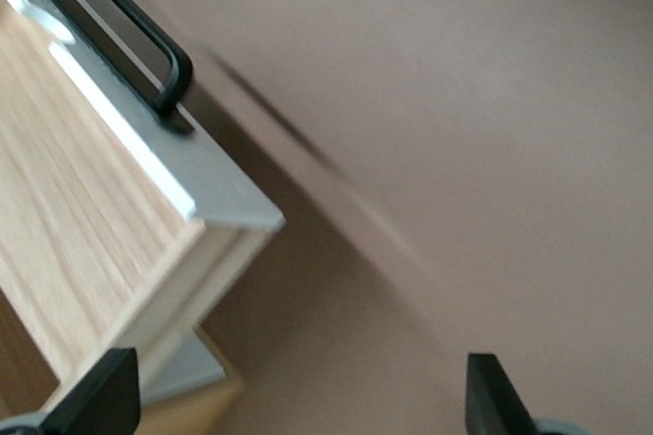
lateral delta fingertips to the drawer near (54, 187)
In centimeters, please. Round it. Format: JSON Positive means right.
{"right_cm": -19}
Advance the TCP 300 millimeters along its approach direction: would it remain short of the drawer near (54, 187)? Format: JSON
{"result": false}
